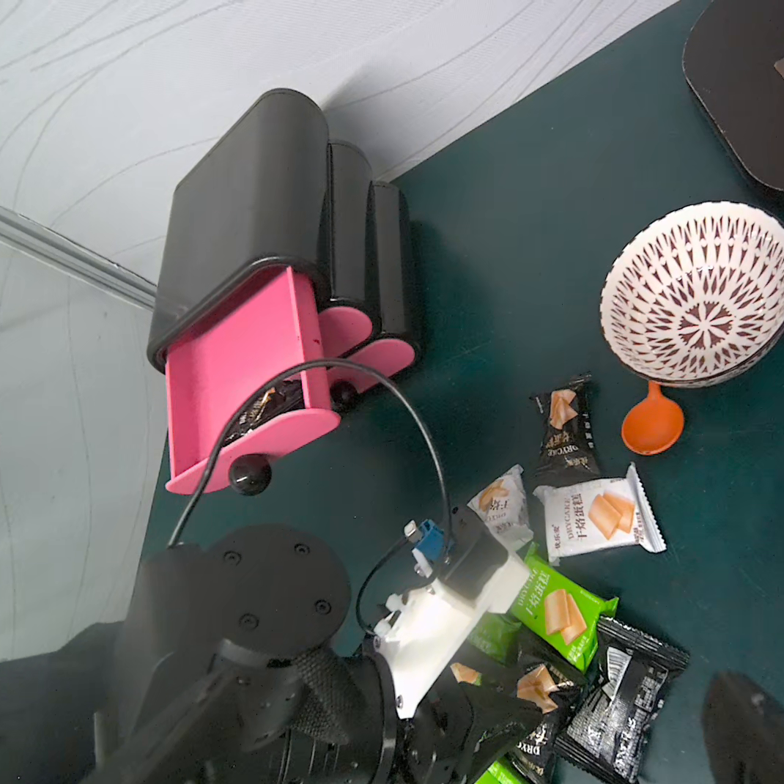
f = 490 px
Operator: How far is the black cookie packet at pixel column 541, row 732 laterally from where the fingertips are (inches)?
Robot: 2.1 in right
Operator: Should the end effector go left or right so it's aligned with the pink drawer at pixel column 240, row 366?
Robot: left
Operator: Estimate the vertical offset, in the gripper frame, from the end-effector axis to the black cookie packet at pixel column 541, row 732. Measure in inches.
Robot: 8.7 in down
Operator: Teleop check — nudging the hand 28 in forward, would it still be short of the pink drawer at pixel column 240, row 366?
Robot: no
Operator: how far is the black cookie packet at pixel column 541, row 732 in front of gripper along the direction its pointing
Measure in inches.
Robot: 5.7 in
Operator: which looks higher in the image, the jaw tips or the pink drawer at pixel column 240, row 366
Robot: the pink drawer at pixel column 240, row 366
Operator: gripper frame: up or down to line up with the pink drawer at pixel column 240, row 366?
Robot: down
